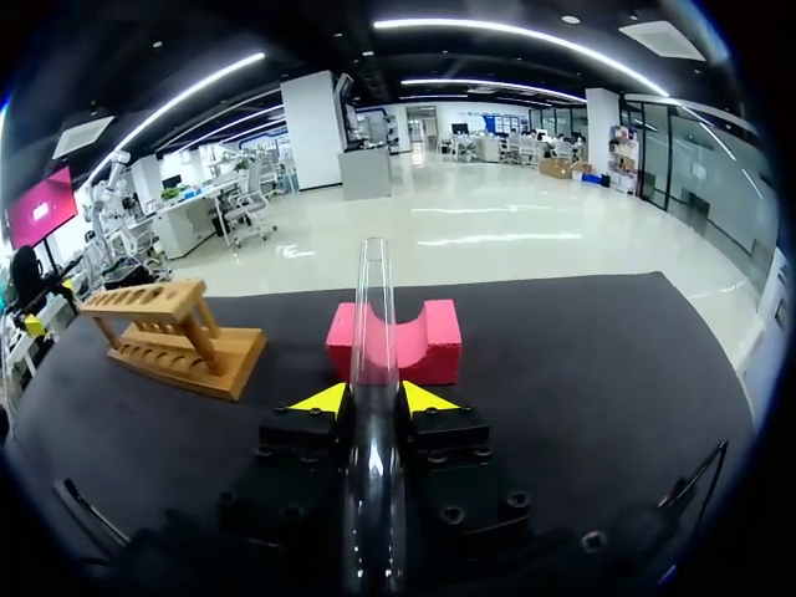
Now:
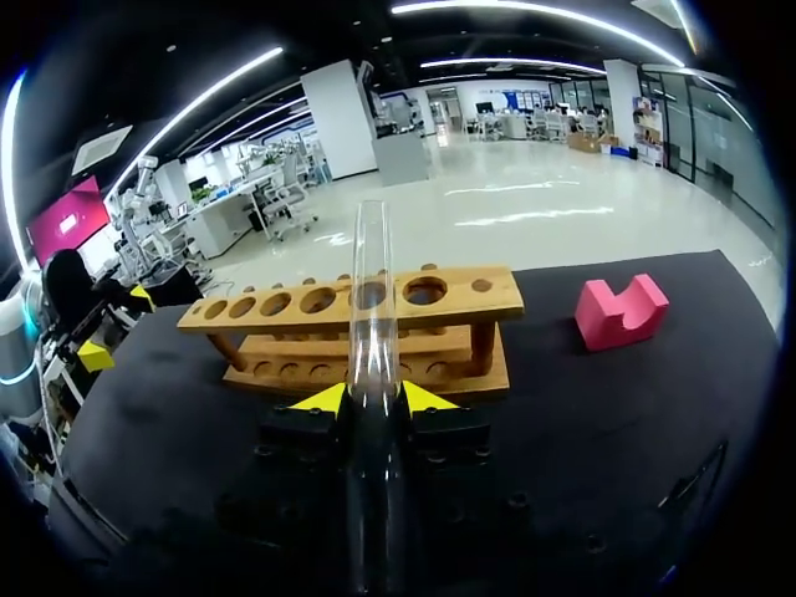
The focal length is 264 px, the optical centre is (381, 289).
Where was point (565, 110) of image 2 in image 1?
[541, 135]
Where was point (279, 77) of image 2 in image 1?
[260, 82]
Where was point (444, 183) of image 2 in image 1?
[411, 201]
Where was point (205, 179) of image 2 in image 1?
[179, 178]
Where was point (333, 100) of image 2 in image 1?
[309, 110]
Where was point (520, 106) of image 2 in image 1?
[497, 129]
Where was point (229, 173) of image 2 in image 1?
[203, 174]
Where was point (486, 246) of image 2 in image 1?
[434, 266]
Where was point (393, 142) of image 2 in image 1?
[360, 157]
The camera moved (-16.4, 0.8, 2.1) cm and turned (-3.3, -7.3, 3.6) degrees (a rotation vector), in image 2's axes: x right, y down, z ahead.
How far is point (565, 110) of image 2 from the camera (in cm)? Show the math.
Match in image 1: (541, 135)
Lens distortion: too large to triangulate
Estimated depth ≈ 406.4 cm
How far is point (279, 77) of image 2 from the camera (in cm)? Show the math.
Match in image 1: (260, 82)
Lens distortion: too large to triangulate
Estimated depth ≈ 339.9 cm
